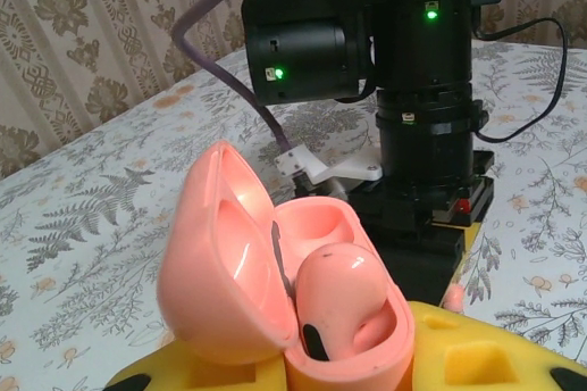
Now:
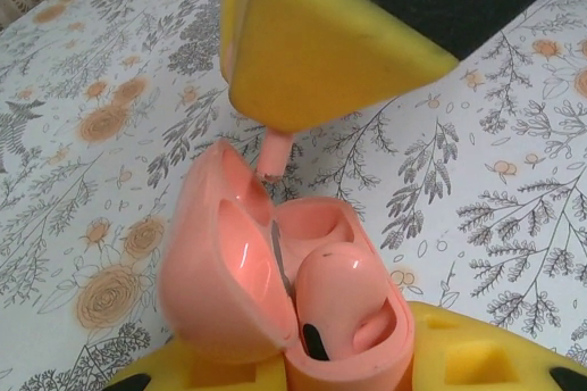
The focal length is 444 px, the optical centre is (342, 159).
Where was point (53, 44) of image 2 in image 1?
[167, 127]
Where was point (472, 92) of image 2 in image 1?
[517, 214]
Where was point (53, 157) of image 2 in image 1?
[156, 218]
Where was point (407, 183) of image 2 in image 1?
hidden
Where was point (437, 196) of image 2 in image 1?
[478, 298]
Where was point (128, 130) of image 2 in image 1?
hidden
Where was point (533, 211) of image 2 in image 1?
[563, 325]
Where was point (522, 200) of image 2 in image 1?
[555, 314]
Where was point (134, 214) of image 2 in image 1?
hidden
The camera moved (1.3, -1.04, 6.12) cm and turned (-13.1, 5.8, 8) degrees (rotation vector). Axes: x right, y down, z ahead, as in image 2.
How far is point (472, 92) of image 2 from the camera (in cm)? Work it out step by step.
Match in image 1: (517, 214)
Lens distortion: small
Corrected for the turn = (517, 214) rotated by (13.1, -5.8, -8) degrees = (466, 91)
Disparity in x = 466 - 472 = -6 px, too small to triangulate
Depth ≈ 33.0 cm
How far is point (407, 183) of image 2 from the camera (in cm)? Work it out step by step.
Match in image 1: hidden, so can't triangulate
Depth ≈ 28.7 cm
